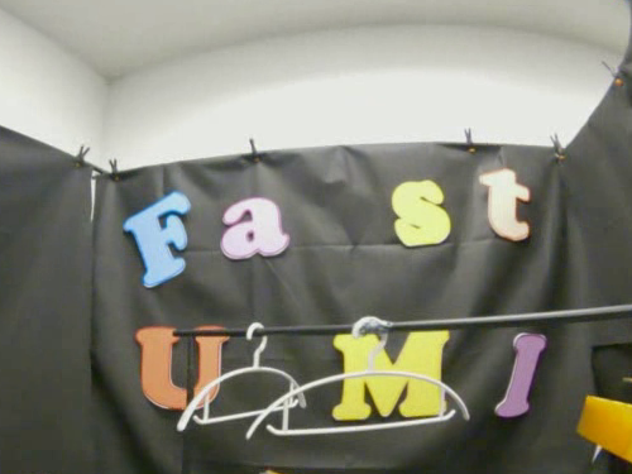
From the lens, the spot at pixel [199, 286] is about 116 cm away.
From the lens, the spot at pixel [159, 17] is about 176 cm away.
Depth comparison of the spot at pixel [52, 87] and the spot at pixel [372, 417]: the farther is the spot at pixel [52, 87].
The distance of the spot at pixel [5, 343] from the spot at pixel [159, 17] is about 193 cm.
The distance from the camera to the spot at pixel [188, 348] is 100 cm.
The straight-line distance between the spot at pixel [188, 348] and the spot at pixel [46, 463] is 63 cm.
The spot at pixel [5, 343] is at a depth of 83 cm.
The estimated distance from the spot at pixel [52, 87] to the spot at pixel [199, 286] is 152 cm.
